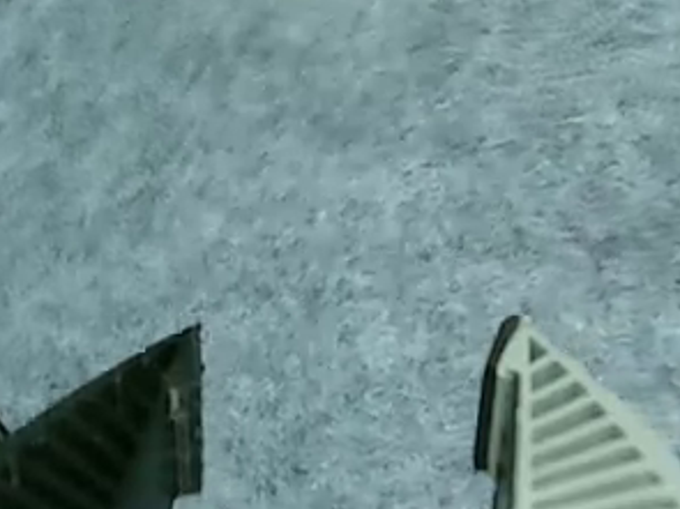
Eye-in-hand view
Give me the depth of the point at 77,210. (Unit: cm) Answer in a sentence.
The point at 77,210 appears at a camera distance of 18.7 cm.
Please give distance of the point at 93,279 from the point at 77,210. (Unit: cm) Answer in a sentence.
Going straight from the point at 93,279 to the point at 77,210 covers 1.3 cm.
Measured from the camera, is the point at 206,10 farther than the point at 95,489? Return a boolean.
True
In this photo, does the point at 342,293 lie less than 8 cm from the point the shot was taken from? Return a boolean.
False
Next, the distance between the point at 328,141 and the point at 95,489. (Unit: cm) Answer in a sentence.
The distance of the point at 328,141 from the point at 95,489 is about 8.8 cm.
